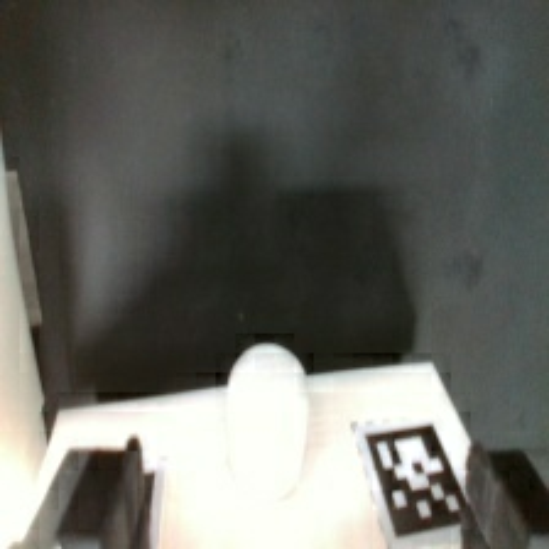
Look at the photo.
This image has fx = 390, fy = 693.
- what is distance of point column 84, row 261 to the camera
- 10.6 centimeters
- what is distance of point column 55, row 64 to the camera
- 9.3 centimeters
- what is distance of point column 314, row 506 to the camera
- 9.9 centimeters
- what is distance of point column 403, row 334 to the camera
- 12.7 centimeters
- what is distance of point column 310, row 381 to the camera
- 12.1 centimeters
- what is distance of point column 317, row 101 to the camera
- 10.5 centimeters
